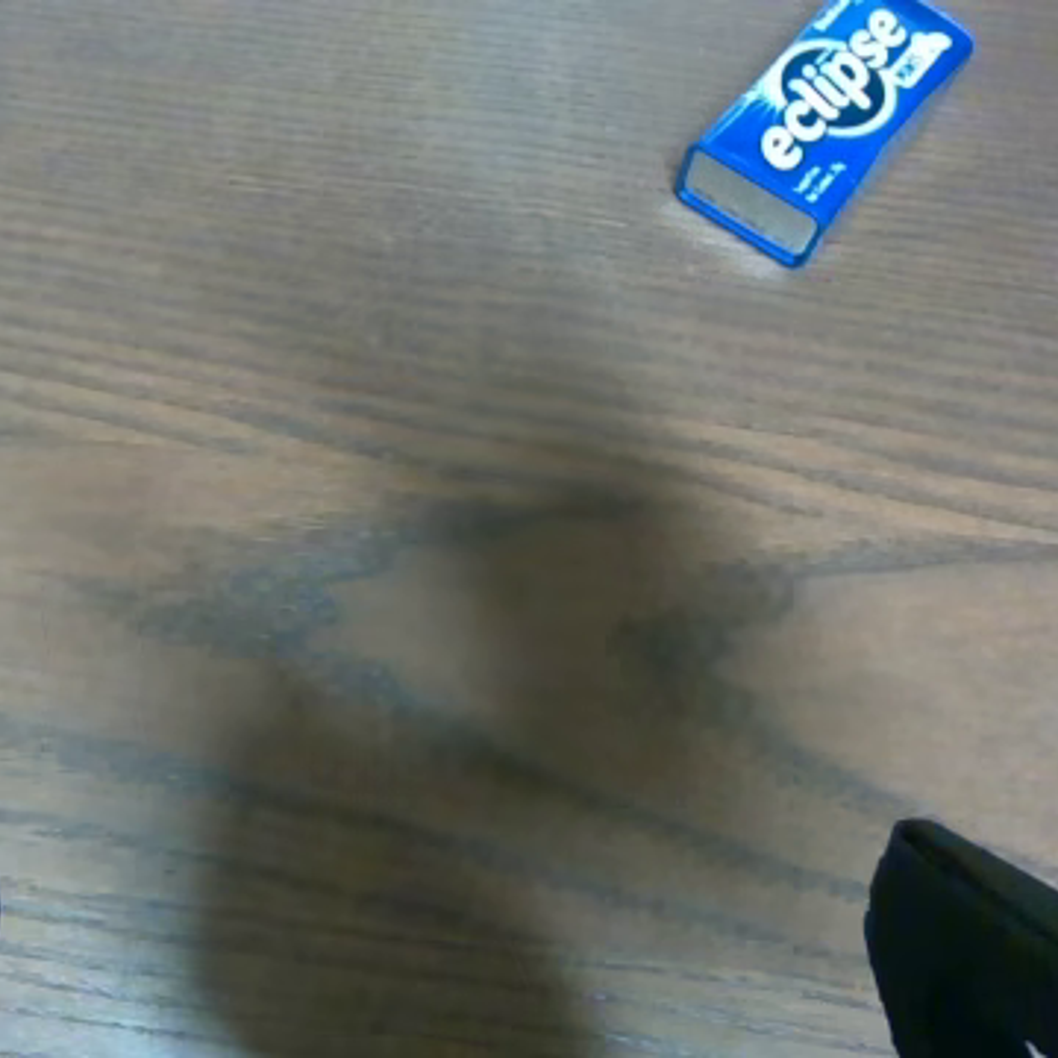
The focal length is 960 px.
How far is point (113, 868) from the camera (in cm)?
18.9
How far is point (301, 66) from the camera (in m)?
0.27
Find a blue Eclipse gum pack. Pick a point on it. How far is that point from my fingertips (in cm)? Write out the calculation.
Where the fingertips would meet: at (416, 870), depth ≈ 9.5 cm
Blue Eclipse gum pack: at (774, 171), depth ≈ 22.6 cm
Ahead = object depth - fingertip depth = 22.6 - 9.5 = 13.1 cm
Right of the fingertips ≈ 8.4 cm
Down from the fingertips ≈ -12.0 cm
Total distance = sqrt(ahead^2 + right^2 + down^2) = sqrt(13.1^2 + 8.4^2 + (-12.0)^2) = 19.7 cm
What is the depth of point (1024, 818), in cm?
19.2
